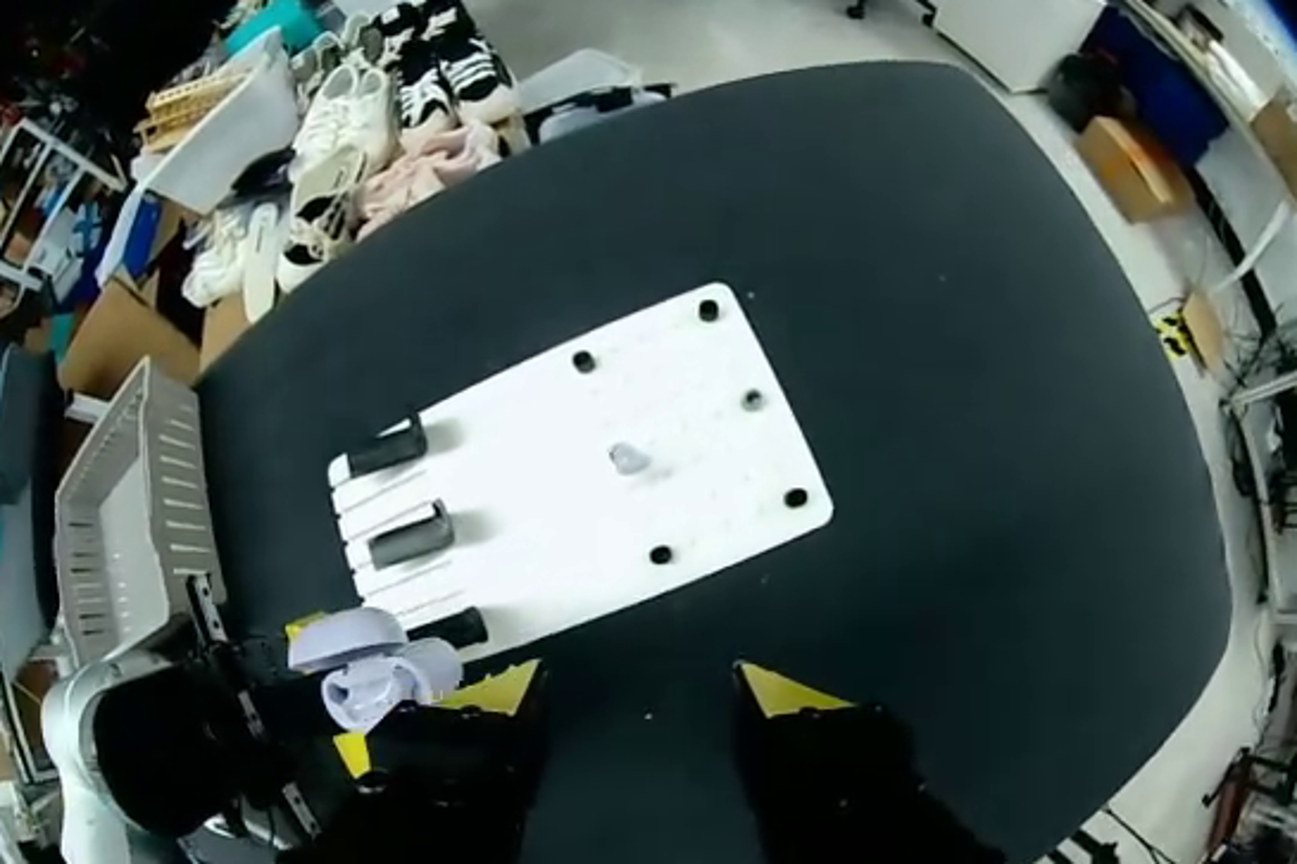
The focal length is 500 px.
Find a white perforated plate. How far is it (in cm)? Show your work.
Pixel: (560, 534)
Edges: (520, 366), (620, 608)
Size in pixels = √((620 - 520)² + (608 - 366)²) = 262 px
Actual size ≈ 15.8 cm
Depth = focal length × actual size / size in pixels = 500 × 15.8 / 262 = 30.2 cm
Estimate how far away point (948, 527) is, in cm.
26.6
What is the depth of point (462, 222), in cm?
33.2
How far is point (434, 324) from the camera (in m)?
0.322
